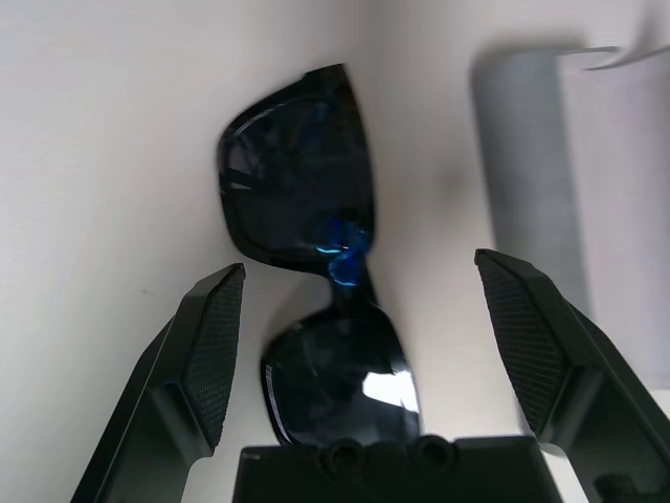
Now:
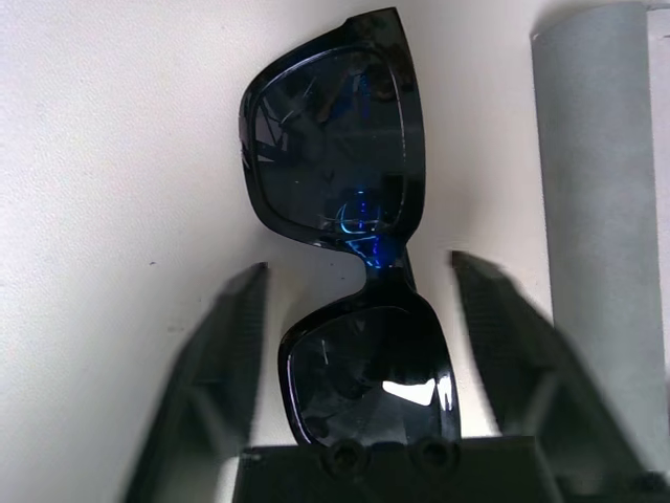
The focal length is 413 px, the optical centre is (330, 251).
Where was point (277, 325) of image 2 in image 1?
[257, 337]
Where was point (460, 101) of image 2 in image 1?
[408, 136]
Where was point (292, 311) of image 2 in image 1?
[270, 327]
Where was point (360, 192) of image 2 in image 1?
[324, 219]
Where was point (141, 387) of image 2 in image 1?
hidden
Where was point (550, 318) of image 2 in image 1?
hidden
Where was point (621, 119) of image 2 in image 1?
[544, 147]
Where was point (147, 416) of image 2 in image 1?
hidden
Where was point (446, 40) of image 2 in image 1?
[393, 85]
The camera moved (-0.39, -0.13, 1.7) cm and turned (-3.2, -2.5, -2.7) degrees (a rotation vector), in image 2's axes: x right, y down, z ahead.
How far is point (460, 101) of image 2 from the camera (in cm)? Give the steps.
Same point in image 1: (408, 136)
Lens distortion: small
Corrected for the turn = (408, 136) rotated by (3.2, 2.5, 2.7) degrees = (434, 114)
Shift in x = 434 − 460 = -26 px
Pixels from centre = 434 − 330 = 104 px
Depth = (focal length × move right − pixels from centre × move ahead) ÷ shift = (413 × (-0.39) − 104 × 1.7) ÷ (-26) = (-161.07 − 176.8) ÷ (-26) = -337.87 ÷ (-26) = 13.0 cm
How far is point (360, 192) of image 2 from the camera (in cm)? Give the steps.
Same point in image 1: (324, 219)
Lens distortion: small
Corrected for the turn = (324, 219) rotated by (3.2, 2.5, 2.7) degrees = (344, 196)
Shift in x = 344 − 360 = -16 px
Pixels from centre = 344 − 330 = 14 px
Depth = (focal length × move right − pixels from centre × move ahead) ÷ shift = (413 × (-0.39) − 14 × 1.7) ÷ (-16) = (-161.07 − 23.8) ÷ (-16) = -184.87 ÷ (-16) = 11.6 cm
